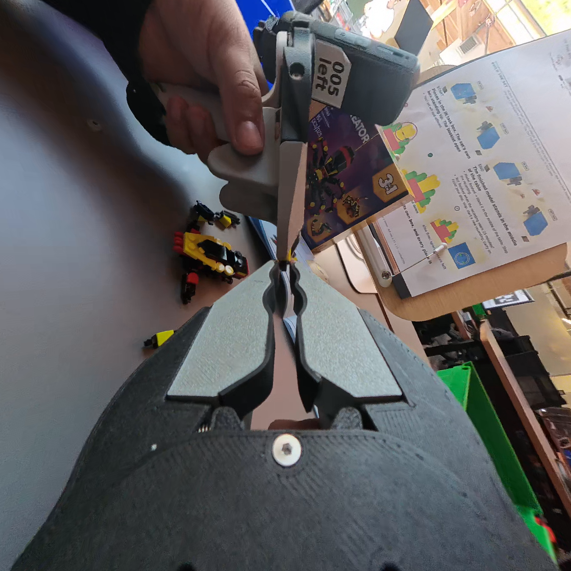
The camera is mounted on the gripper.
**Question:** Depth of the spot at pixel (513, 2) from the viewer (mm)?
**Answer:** The camera is 3907 millimeters from the spot at pixel (513, 2).

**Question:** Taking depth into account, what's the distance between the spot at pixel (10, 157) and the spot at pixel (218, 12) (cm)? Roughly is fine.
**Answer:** About 14 centimeters.

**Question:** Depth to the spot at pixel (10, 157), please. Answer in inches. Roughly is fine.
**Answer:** Around 5 inches.

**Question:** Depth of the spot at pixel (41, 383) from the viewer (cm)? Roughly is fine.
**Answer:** About 11 centimeters from the camera.

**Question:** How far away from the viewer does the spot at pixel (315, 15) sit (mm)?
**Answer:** 3260 millimeters.

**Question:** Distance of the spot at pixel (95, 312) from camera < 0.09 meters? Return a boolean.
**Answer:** False

